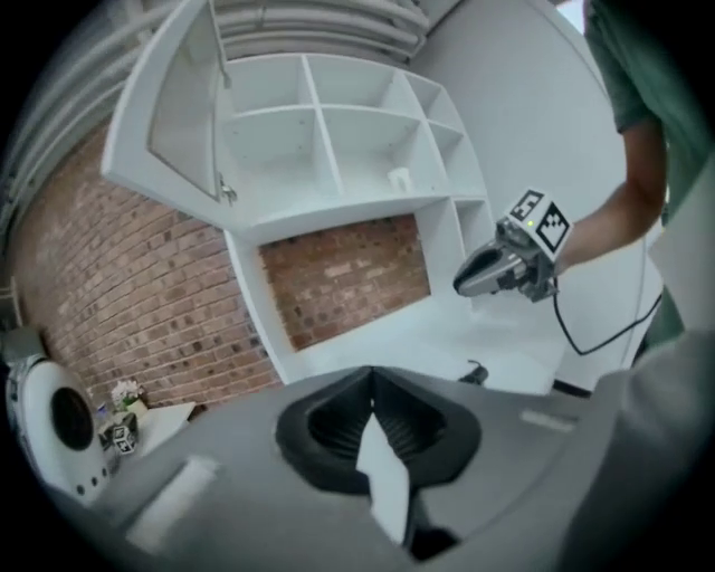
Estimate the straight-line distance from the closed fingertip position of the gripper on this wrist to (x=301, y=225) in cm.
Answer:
48.4

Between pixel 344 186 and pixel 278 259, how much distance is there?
40.8cm

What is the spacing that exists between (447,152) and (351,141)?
0.532 meters

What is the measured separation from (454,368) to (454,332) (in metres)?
0.181

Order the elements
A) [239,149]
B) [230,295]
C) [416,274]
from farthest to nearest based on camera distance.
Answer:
1. [416,274]
2. [230,295]
3. [239,149]

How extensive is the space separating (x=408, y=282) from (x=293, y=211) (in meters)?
0.687

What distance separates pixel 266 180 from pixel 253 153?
11.1cm

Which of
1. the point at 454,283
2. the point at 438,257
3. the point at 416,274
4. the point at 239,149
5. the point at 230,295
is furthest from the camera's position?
the point at 416,274

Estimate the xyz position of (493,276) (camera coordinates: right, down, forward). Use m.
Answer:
(0.184, -0.010, 0.203)

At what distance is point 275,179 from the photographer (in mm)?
538

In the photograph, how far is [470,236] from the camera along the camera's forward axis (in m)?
0.794

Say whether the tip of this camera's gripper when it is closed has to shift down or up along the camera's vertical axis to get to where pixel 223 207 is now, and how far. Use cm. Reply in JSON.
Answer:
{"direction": "up", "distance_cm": 21.6}

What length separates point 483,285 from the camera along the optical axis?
21.4 centimetres

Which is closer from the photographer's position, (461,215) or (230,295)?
(230,295)

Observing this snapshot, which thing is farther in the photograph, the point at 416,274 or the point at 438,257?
the point at 416,274

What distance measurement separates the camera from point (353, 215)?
1.816ft

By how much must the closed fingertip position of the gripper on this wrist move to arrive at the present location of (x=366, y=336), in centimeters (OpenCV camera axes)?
(1.1, 18.0, 60.3)

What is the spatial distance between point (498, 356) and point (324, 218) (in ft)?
2.368

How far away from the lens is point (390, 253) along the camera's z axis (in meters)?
0.839

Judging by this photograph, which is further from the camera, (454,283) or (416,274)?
(416,274)

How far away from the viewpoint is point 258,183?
1.692 feet

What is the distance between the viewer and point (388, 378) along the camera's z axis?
0.291ft

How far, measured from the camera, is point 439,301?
0.804m

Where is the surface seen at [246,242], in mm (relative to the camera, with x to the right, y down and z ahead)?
(-346, -121, 438)

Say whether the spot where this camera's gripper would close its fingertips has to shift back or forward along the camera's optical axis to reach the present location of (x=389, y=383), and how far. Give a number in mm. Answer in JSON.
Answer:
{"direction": "back", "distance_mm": 23}

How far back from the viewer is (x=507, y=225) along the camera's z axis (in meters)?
0.203

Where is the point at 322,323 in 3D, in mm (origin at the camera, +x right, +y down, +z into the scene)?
(-181, 181, 736)
